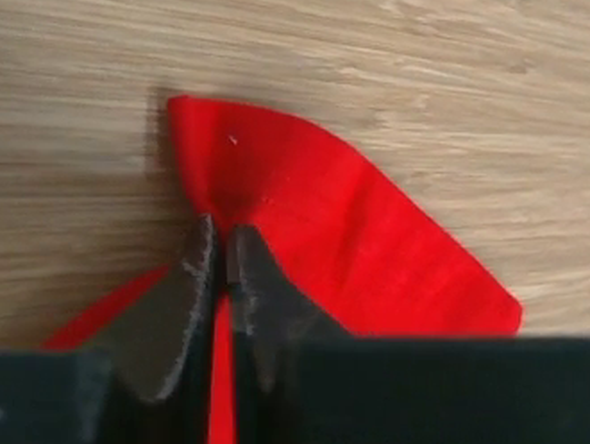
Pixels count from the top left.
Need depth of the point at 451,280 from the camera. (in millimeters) 206 mm
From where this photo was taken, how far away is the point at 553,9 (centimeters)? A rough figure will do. 24 cm
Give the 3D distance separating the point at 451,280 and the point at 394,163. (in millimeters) 37 mm
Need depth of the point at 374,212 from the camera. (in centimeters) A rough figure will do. 18 cm
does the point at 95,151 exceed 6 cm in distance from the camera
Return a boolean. true
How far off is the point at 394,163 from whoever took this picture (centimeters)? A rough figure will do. 20 cm
